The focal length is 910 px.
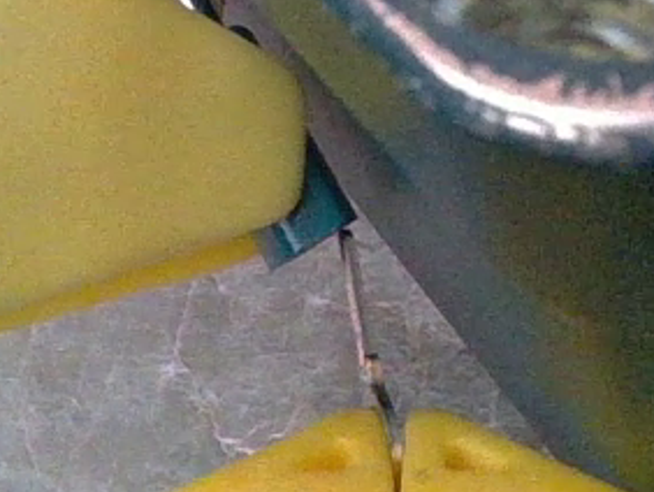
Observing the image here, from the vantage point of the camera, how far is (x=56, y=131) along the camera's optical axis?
73 millimetres

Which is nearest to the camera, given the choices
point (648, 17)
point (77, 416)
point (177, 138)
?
point (648, 17)

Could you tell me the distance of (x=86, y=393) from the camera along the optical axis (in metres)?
0.214

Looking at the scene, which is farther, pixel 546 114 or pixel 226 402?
pixel 226 402

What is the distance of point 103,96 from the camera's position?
0.249 ft

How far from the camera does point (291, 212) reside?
0.093m

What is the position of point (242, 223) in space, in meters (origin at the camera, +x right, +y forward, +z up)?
(-0.008, 0.087, 0.002)

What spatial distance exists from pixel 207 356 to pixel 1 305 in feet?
0.410

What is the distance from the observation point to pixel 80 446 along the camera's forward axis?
209mm

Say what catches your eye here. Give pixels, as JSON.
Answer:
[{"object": "key", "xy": [358, 323]}]

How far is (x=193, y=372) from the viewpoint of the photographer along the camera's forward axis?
19.6 cm

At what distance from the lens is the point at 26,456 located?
21.9 centimetres

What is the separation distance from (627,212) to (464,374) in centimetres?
11.8

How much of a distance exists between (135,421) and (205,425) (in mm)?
20

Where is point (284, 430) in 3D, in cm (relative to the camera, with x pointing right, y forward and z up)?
(-0.8, 17.7, -3.4)

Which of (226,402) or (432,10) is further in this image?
(226,402)

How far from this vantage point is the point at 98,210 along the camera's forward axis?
7.6 centimetres
